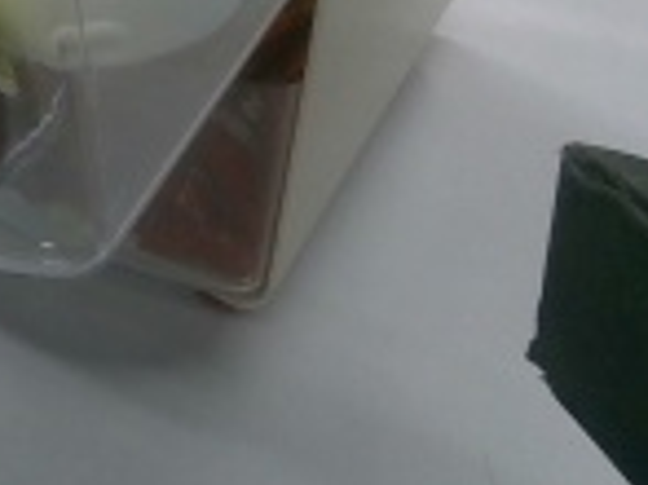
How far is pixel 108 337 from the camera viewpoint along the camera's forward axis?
0.736ft

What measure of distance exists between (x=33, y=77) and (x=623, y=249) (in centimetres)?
7.0

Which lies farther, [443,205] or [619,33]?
[619,33]

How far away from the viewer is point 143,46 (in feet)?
0.39

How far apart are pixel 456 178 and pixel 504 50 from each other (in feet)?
0.23

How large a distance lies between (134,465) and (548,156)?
6.14 inches

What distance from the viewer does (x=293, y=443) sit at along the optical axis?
8.46 inches

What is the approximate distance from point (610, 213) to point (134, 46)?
6.0cm

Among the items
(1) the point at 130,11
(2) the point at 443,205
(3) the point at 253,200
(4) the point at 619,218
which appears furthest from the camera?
(2) the point at 443,205

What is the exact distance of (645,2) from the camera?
365 millimetres

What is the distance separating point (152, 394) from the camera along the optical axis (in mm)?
216

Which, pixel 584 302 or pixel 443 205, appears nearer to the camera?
pixel 584 302

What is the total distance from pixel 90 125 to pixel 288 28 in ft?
0.16

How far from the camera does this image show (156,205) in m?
0.20

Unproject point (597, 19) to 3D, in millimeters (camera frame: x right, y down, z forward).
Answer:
(94, -79, 351)

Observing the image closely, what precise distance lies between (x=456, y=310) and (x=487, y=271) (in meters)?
0.02

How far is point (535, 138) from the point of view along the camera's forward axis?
30.0cm

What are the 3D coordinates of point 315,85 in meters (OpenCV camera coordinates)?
(-0.002, -0.029, 0.175)

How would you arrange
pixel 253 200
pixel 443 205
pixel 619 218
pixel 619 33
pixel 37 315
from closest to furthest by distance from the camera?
pixel 619 218, pixel 253 200, pixel 37 315, pixel 443 205, pixel 619 33

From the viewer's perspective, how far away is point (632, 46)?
34.2 centimetres

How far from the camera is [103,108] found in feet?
0.40

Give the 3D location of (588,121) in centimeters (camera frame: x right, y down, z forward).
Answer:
(7.9, -3.8, 30.9)
